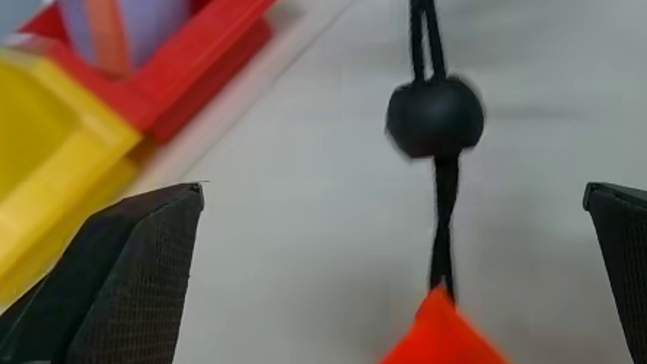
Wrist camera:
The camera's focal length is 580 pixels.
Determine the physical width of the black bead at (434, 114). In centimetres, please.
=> The true width of the black bead at (434, 114) is 1.9 centimetres.
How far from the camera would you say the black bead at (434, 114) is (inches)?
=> Seen from the camera, the black bead at (434, 114) lies at a depth of 4.2 inches.
